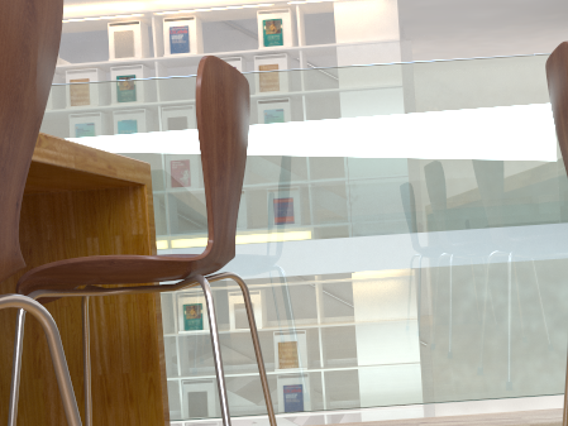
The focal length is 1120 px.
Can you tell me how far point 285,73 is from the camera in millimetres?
2539

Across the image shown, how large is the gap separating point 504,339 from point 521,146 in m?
0.44

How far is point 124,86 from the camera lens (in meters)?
2.56

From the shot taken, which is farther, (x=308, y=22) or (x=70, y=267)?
(x=308, y=22)

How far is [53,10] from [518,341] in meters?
1.67

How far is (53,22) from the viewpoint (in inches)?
41.4

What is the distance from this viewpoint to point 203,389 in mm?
2524

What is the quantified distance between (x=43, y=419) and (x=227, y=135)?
96cm

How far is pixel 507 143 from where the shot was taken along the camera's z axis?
2.50m

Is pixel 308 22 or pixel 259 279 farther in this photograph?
pixel 308 22

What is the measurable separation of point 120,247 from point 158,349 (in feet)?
0.76

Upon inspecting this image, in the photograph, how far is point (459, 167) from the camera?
98.6 inches

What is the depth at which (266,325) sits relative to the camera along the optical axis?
2520 mm

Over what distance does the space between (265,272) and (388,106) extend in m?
0.46

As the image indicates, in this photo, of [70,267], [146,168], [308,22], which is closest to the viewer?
[70,267]

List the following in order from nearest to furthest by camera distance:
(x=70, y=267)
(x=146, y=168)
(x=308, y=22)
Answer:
(x=70, y=267)
(x=146, y=168)
(x=308, y=22)

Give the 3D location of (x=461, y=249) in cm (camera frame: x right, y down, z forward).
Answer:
(40, 8, 250)

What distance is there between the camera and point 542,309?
2.48 m

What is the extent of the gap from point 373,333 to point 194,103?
2.13 feet

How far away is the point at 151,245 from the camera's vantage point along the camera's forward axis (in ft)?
7.92

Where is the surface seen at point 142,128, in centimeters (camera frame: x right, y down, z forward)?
(-31, -19, 255)

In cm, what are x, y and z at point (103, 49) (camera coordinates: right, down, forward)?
(-169, -152, 1094)

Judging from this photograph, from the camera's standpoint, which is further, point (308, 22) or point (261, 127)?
point (308, 22)
